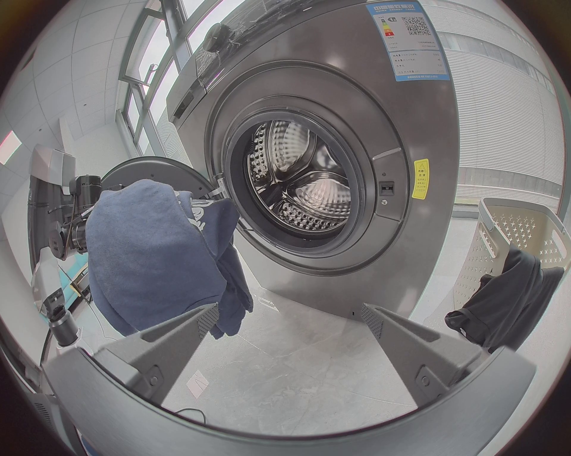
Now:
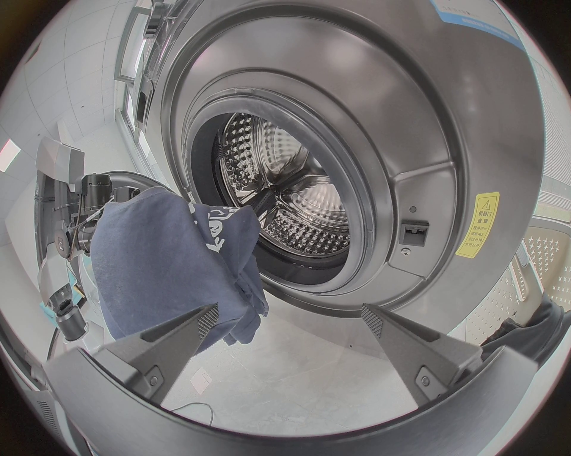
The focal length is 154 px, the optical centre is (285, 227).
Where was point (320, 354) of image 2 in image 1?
[326, 327]
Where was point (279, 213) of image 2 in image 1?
[285, 205]
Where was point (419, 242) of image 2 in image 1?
[391, 193]
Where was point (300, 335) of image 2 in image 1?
[306, 313]
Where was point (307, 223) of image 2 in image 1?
[309, 214]
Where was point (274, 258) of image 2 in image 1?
[288, 235]
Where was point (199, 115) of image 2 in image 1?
[249, 118]
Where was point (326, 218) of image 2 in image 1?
[326, 210]
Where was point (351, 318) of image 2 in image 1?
[351, 273]
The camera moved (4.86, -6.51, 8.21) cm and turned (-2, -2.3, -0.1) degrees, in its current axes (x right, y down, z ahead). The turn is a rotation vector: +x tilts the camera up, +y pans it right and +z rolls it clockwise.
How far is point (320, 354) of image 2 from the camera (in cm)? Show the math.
Match in image 1: (326, 327)
Lens distortion: too large to triangulate
Depth by eye ≈ 39.1 cm
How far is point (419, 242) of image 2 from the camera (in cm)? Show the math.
Match in image 1: (391, 193)
Lens distortion: too large to triangulate
Depth by eye ≈ 9.9 cm
